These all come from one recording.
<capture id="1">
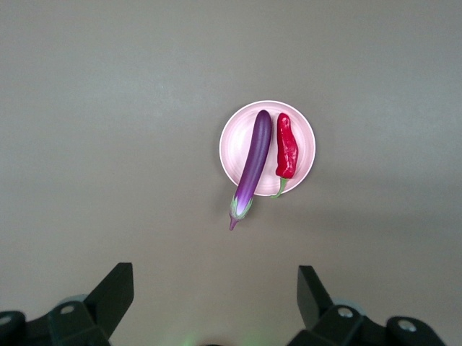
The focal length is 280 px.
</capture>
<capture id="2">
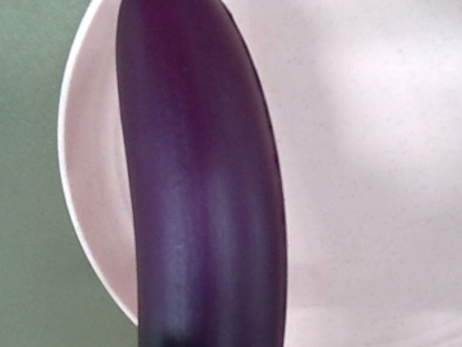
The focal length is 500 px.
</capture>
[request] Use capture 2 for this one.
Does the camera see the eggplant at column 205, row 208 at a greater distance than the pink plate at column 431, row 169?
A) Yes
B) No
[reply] B
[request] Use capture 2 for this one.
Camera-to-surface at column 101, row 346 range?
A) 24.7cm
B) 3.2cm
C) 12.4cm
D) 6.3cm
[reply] A
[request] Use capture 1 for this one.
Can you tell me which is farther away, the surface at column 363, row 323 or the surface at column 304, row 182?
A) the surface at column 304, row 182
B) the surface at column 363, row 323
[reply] A
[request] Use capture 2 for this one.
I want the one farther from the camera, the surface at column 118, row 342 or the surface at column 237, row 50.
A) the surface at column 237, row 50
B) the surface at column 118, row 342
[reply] B
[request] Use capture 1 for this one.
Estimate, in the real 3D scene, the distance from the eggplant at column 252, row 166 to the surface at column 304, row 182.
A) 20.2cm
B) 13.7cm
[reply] B
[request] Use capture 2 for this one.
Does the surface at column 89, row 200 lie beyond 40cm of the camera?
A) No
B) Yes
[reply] A
